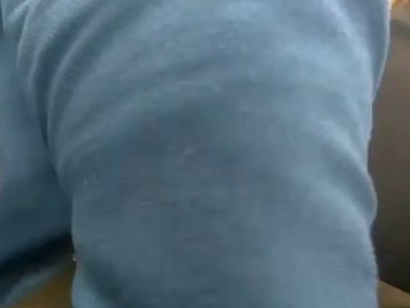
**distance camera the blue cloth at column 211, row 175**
About 2.5 inches from the camera.

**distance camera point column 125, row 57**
About 2.8 inches from the camera.

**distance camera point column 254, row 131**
About 2.6 inches from the camera.

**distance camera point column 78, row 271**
About 2.6 inches from the camera.

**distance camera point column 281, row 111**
About 2.7 inches from the camera.

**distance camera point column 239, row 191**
About 2.5 inches from the camera.

